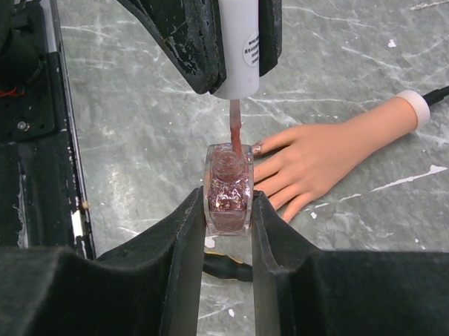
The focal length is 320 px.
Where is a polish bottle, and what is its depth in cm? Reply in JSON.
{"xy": [228, 176], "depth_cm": 13.2}
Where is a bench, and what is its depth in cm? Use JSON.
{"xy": [382, 47], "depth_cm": 43.6}
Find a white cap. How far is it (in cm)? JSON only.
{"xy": [238, 24], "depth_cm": 8.3}
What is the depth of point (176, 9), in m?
0.082
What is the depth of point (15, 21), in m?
0.429
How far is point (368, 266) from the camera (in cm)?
3.2
